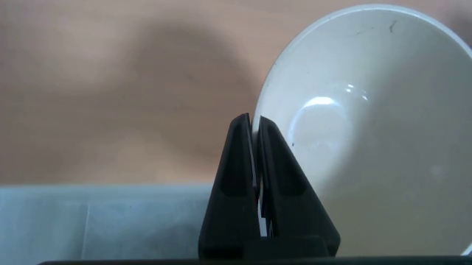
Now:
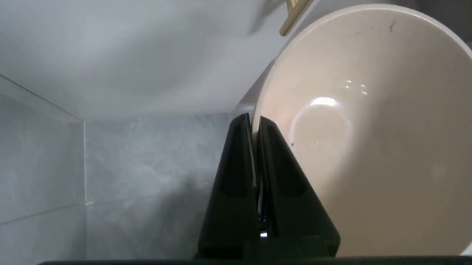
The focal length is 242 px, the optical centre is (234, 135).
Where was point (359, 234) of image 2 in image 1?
out of view
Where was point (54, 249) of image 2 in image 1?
out of view
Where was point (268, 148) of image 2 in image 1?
on the gripper
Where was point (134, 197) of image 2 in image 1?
out of view
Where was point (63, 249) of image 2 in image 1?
out of view
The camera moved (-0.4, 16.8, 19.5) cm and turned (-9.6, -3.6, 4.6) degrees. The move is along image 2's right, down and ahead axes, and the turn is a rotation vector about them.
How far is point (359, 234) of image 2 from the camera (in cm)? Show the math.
In image 1: out of view, so can't triangulate
Depth by eye ≈ 15.6 cm
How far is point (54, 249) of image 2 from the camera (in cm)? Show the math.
In image 1: out of view, so can't triangulate
Depth by eye ≈ 50.3 cm
